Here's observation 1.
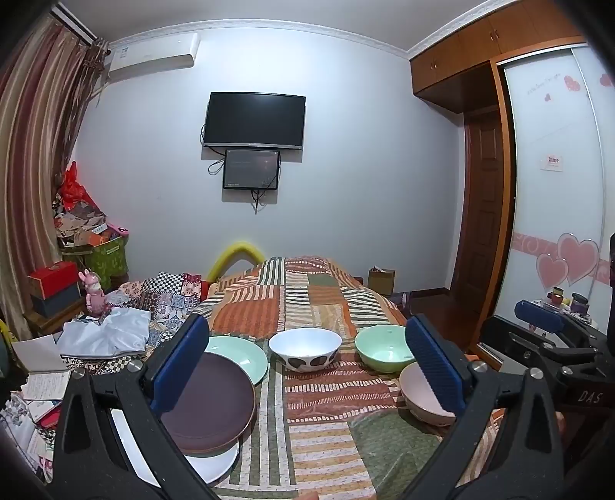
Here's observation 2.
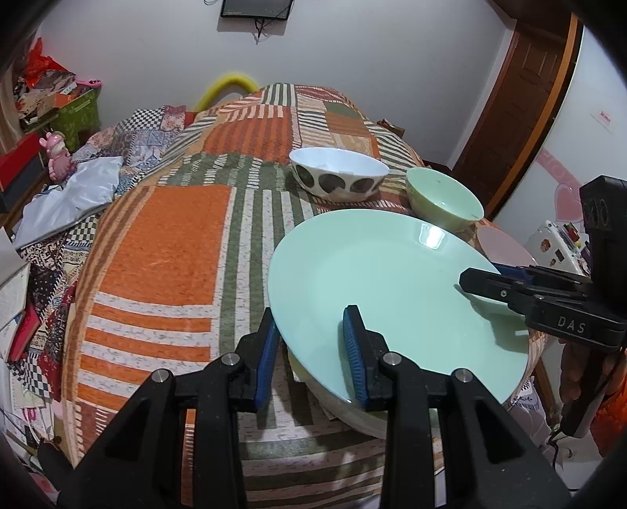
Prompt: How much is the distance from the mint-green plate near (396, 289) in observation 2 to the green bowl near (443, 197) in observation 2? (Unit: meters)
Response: about 0.315 meters

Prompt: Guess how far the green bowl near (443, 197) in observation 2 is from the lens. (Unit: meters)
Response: about 0.386 meters

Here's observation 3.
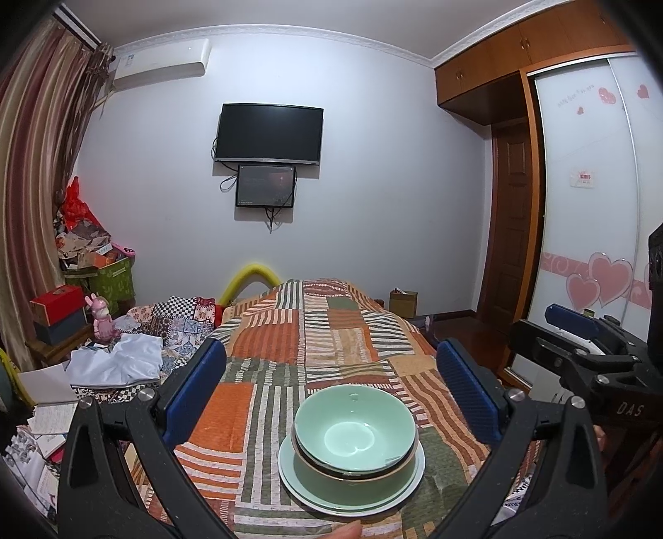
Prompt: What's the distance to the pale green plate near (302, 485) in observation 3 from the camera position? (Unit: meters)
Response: about 0.221 meters

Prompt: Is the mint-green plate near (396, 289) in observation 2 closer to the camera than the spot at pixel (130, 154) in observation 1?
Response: yes

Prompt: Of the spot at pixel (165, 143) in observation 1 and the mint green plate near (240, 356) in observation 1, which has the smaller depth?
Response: the mint green plate near (240, 356) in observation 1

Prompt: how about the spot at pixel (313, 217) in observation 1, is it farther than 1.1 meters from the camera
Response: yes

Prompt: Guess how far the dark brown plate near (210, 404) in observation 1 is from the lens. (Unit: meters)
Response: about 0.278 meters

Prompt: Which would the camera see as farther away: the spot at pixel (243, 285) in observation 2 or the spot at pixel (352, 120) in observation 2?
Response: the spot at pixel (352, 120) in observation 2

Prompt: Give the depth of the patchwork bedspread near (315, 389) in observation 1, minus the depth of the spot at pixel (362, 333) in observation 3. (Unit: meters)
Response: -0.387 meters

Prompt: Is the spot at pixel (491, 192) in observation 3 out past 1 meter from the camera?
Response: yes

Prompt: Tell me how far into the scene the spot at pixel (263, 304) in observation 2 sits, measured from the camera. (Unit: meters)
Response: about 0.193 meters

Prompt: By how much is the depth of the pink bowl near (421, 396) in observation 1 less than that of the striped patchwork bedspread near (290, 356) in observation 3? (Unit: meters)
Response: 0.300 meters

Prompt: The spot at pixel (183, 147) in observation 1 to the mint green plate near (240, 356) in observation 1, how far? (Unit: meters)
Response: about 1.633 meters

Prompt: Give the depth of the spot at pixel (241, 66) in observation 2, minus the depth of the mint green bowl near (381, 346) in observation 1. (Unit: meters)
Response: 0.632 meters

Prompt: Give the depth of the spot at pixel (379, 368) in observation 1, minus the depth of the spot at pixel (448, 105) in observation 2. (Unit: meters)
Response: -1.201 meters

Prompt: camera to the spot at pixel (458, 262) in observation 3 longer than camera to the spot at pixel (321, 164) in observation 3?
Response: yes

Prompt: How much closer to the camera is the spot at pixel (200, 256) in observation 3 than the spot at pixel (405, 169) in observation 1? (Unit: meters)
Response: 0.258 meters

